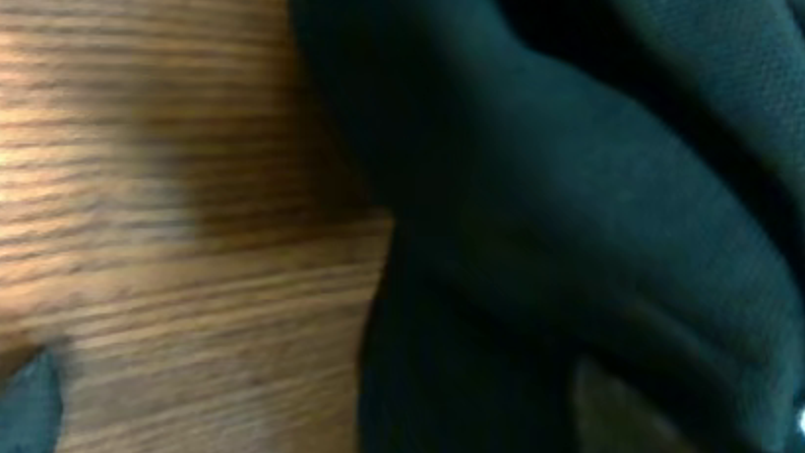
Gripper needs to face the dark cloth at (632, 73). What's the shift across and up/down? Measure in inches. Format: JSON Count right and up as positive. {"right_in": 1.6, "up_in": 1.8}
